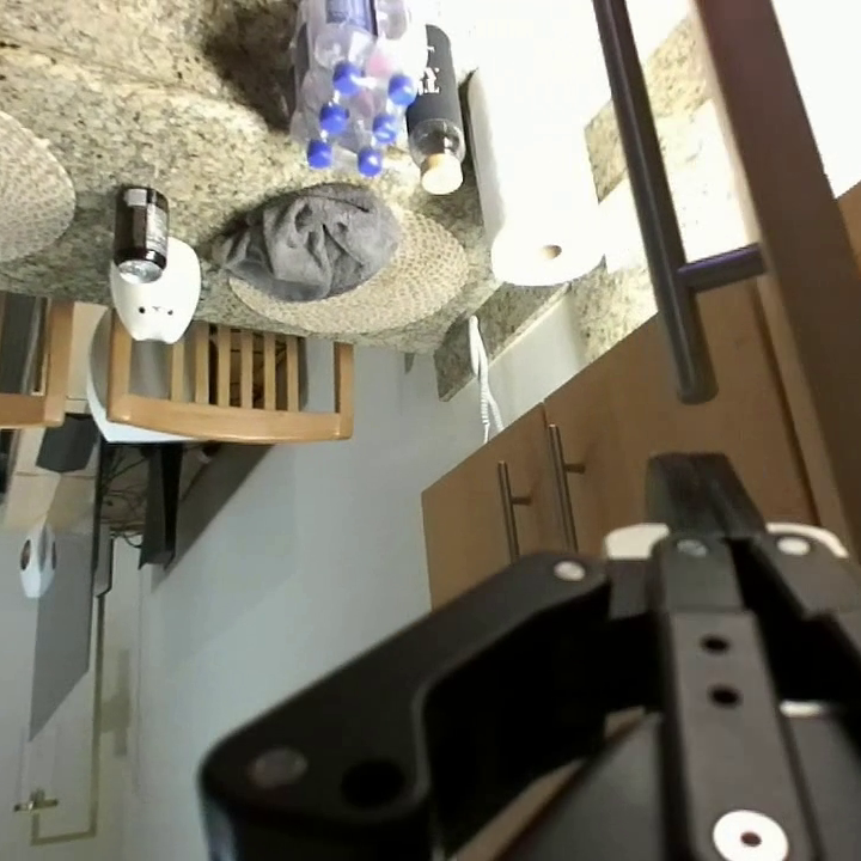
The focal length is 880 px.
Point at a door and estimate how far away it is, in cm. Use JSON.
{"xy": [819, 286], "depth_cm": 19.2}
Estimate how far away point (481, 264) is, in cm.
143.2
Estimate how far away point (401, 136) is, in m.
1.109
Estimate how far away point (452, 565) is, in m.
0.971
